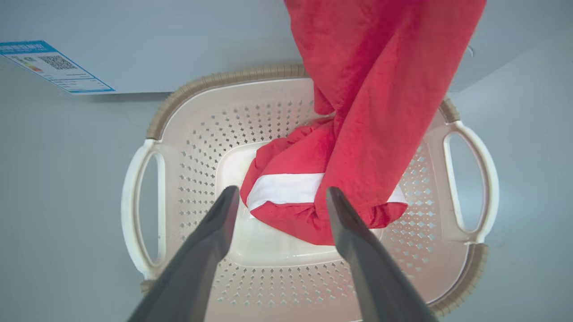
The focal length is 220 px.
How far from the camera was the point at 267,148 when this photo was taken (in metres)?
0.299

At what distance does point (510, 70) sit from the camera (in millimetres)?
450

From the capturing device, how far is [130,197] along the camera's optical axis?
156 mm

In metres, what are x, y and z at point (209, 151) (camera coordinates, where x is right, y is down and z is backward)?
(-0.100, -0.026, -0.280)

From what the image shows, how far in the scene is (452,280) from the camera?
190 mm

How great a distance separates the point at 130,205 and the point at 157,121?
7.1 centimetres

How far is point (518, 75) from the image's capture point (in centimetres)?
45.4

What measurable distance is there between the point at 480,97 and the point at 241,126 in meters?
0.479

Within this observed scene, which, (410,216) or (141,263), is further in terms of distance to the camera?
(410,216)

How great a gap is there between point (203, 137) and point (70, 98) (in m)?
0.242

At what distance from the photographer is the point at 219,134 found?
0.273 meters

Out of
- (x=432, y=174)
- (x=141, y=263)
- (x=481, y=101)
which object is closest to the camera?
(x=141, y=263)

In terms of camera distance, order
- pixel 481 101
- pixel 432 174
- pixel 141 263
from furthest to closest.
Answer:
pixel 481 101, pixel 432 174, pixel 141 263

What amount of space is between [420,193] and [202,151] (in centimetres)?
26.1

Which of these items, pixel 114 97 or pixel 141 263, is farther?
pixel 114 97

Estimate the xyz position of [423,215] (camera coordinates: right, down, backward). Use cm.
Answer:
(15.5, 5.0, -24.6)

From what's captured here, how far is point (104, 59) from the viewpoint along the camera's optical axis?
8.94 inches

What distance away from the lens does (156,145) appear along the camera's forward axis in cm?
18.3

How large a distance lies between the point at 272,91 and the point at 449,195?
20.6cm

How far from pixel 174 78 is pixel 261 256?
253 mm

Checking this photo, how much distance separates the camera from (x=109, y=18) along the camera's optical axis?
17.9cm

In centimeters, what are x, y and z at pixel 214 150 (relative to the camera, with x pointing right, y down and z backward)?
(-9.6, -2.8, -29.0)

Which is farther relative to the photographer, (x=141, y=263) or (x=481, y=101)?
(x=481, y=101)
